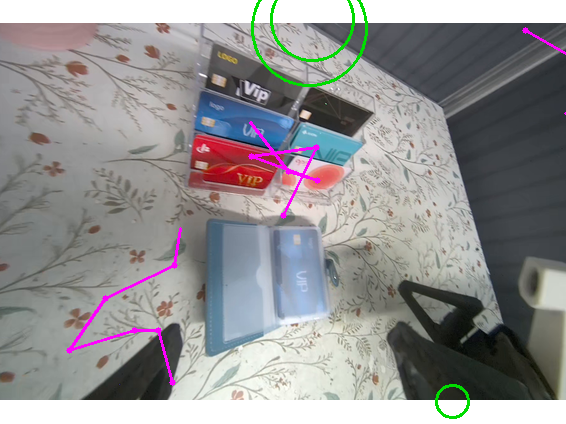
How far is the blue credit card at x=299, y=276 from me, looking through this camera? about 234 millimetres
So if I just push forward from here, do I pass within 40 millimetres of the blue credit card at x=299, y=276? no
